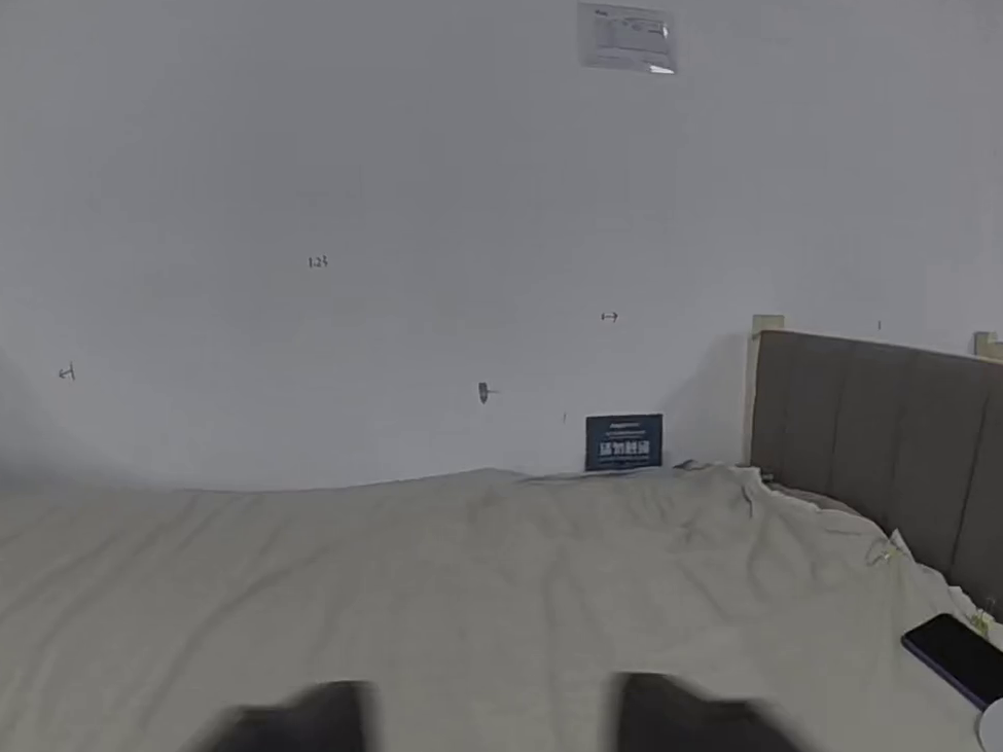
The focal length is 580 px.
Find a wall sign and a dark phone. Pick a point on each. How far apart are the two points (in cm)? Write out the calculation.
Wall sign: pixel (617, 442), depth: about 127.5 cm
Dark phone: pixel (946, 645), depth: about 48.0 cm
Difference in the image plane: about 29.8 cm
Depth difference = 127.5 - 48.0 = 79.5 cm
Straight-line distance = sqrt(difference in the image plane^2 + depth difference^2) = sqrt(29.8^2 + 79.5^2) = 84.9 cm
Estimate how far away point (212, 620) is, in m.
0.619
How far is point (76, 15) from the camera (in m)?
0.937
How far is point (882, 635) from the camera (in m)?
0.530
